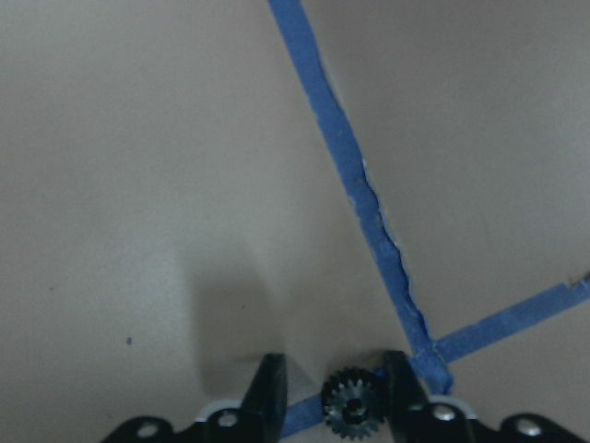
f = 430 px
Prompt: From the camera's point of view, is the surface at (x=545, y=418) or the surface at (x=433, y=147) farther away? Format: JSON
Response: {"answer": "surface at (x=433, y=147)"}

Prompt: the depth at the surface at (x=522, y=44)? Use metres. Format: JSON
Response: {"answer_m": 0.147}

Prompt: How far would I have to move to get from the surface at (x=545, y=383) to the surface at (x=430, y=321) in a straight line? Use metres. Format: JSON
Response: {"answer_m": 0.051}

Prompt: I'd like the distance from the camera to the surface at (x=430, y=321). Use metres. Format: JSON
Response: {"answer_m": 0.155}

